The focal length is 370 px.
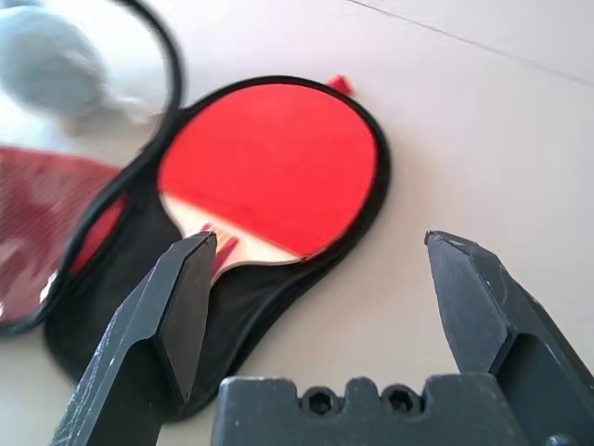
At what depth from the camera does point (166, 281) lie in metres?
0.092

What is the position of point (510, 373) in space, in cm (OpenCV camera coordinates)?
(4.7, 3.2, 7.7)

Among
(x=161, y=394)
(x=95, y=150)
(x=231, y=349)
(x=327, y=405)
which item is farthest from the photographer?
(x=95, y=150)

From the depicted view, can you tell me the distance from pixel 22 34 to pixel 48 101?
46 mm

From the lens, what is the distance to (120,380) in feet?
0.230

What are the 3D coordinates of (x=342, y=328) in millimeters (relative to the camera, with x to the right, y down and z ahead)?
(30, 64, 221)

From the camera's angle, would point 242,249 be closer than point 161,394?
No

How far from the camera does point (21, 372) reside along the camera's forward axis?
0.691ft

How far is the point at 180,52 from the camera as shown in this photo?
1.185ft

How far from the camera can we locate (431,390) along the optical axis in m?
0.059

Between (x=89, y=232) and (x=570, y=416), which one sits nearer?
(x=570, y=416)

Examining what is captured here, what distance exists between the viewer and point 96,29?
1.257ft

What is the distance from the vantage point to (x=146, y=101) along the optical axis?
32.3 cm

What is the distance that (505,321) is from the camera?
75 millimetres

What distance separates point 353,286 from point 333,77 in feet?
0.675

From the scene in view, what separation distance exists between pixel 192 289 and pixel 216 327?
120 millimetres

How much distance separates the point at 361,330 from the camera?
0.724ft

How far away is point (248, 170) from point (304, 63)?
15.2 centimetres

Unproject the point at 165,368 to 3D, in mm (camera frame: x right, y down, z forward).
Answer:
(-29, 33, 83)

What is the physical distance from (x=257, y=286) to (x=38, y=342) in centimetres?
13.7

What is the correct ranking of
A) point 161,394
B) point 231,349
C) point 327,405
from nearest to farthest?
point 327,405
point 161,394
point 231,349

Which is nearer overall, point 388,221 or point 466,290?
point 466,290

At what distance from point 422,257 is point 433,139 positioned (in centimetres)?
11.1
